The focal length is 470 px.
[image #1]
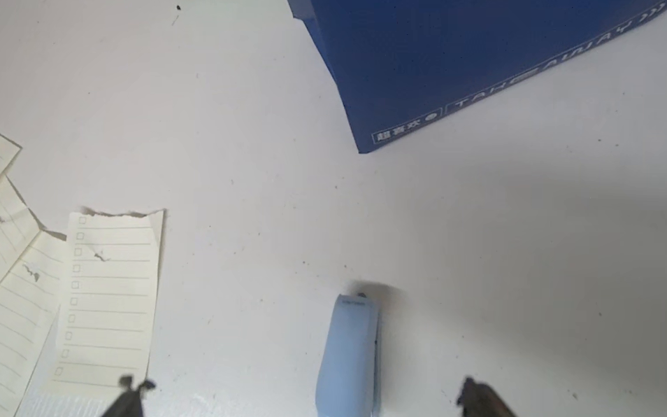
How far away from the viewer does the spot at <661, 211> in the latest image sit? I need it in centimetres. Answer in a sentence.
From where the picture was taken, the spot at <661, 211> in the latest image is about 25.5 cm away.
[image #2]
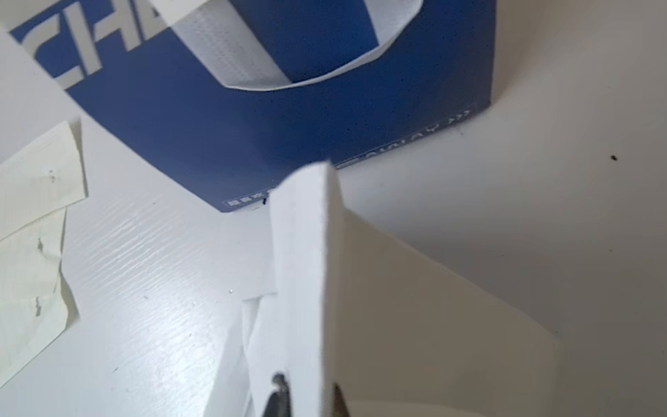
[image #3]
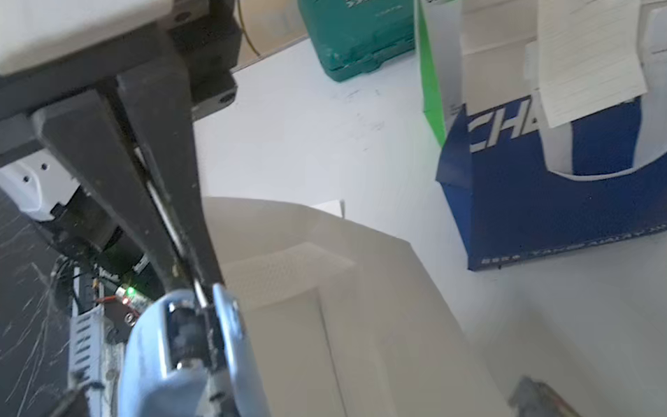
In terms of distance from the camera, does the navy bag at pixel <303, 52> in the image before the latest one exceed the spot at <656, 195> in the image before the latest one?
No
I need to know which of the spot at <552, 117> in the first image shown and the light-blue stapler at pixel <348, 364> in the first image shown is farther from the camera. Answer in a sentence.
Of the spot at <552, 117> in the first image shown and the light-blue stapler at pixel <348, 364> in the first image shown, the one with the larger depth is the spot at <552, 117> in the first image shown.
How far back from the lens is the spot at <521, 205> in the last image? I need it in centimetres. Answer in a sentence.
Seen from the camera, the spot at <521, 205> in the last image lies at a depth of 41.9 cm.
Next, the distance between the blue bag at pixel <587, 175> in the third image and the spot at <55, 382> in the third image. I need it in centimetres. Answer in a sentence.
The straight-line distance between the blue bag at pixel <587, 175> in the third image and the spot at <55, 382> in the third image is 57.4 cm.
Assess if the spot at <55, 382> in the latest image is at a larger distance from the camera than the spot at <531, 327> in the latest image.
Yes
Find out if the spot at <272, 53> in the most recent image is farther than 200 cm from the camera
No
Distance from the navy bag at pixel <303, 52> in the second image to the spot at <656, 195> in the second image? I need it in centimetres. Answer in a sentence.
The 3D distance between the spot at <656, 195> in the second image and the navy bag at pixel <303, 52> in the second image comes to 20.8 cm.
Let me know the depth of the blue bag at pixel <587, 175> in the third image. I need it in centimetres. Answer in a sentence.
The blue bag at pixel <587, 175> in the third image sits 40.3 cm from the camera.
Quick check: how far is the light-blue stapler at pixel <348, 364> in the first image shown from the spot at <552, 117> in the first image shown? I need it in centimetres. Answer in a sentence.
The distance separating the light-blue stapler at pixel <348, 364> in the first image shown and the spot at <552, 117> in the first image shown is roughly 17.1 cm.
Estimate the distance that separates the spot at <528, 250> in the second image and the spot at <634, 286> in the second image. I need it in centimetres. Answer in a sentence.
Measured point to point, the spot at <528, 250> in the second image and the spot at <634, 286> in the second image are 5.2 cm apart.
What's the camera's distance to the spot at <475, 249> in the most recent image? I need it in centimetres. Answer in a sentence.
The camera sees the spot at <475, 249> in the most recent image at a depth of 46.1 cm.
